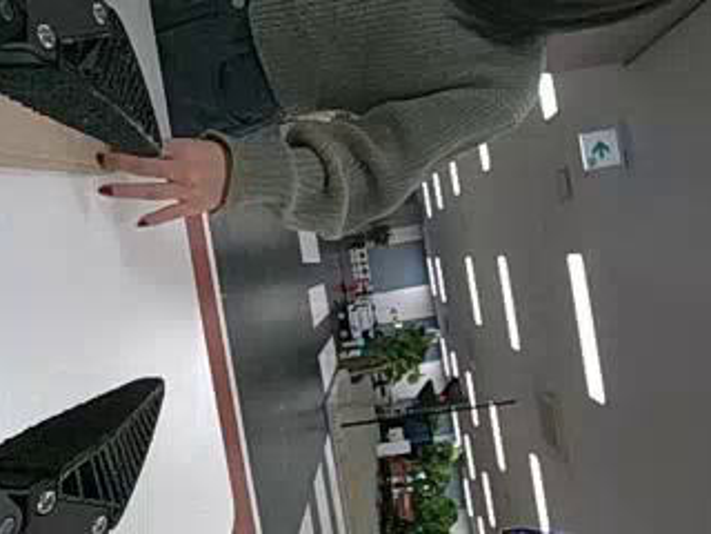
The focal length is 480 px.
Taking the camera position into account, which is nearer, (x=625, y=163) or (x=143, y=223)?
(x=143, y=223)

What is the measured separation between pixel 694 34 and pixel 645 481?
2.97 metres

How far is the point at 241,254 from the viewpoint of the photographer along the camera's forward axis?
3.80 m

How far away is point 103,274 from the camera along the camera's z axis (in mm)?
461

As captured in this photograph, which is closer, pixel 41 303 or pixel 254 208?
pixel 41 303

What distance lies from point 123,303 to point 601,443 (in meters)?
4.67

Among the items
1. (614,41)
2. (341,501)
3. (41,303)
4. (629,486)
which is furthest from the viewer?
(341,501)

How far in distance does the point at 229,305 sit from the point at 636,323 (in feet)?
9.09

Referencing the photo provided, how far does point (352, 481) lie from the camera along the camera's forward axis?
7.32 m

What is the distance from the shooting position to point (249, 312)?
3814mm

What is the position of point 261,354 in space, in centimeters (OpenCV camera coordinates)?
(-76.5, 70.9, 389.6)

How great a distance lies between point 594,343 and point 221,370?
9.666ft

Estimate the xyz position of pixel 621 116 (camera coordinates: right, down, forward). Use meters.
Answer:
(1.651, -0.934, 2.998)

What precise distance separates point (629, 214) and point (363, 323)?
6778 millimetres

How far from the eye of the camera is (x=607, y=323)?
3678 mm

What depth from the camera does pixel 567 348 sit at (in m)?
4.64

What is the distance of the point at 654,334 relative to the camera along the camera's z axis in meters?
3.05

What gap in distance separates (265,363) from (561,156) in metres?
3.00

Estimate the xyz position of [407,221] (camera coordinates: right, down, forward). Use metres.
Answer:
(1.090, -0.958, 10.157)

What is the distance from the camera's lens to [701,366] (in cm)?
265.0

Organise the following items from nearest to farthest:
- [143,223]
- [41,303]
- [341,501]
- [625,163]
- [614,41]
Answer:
[41,303] → [143,223] → [614,41] → [625,163] → [341,501]

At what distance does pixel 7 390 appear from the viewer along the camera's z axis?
331mm

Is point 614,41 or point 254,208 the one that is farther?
point 254,208
